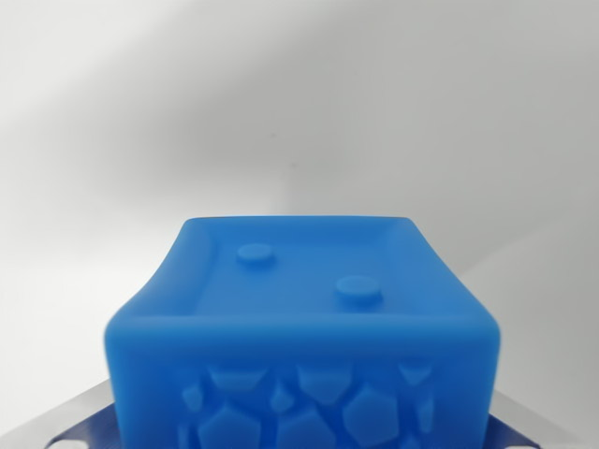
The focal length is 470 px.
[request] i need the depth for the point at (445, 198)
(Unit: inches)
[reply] The camera is 5.9in from the point at (445, 198).
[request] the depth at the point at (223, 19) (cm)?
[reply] Estimated at 13.4cm.
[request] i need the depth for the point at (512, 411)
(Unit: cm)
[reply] 8.3cm, roughly.
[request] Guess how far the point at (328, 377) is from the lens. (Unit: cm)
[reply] Roughly 6.9cm.
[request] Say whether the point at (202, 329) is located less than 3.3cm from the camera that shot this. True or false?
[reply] false
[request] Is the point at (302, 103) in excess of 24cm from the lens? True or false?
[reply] false
